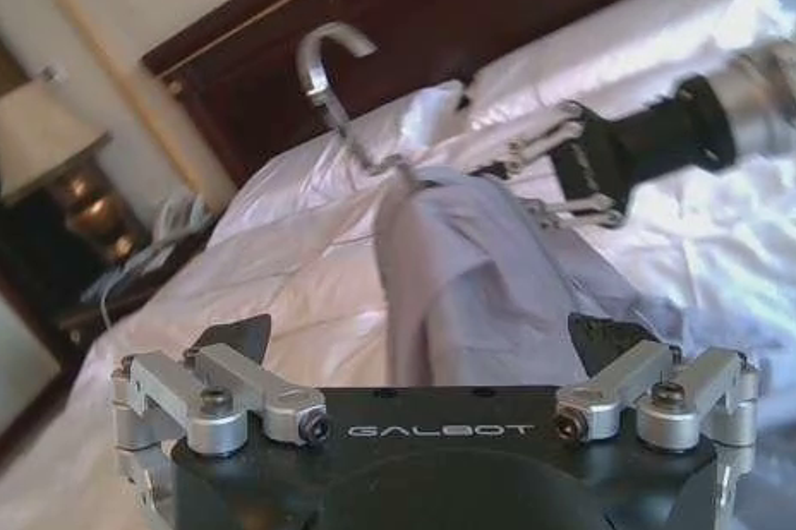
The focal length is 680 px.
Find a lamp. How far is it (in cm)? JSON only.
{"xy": [43, 146], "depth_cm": 237.2}
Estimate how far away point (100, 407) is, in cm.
150.6
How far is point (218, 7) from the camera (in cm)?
217.2
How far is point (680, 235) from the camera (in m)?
0.87
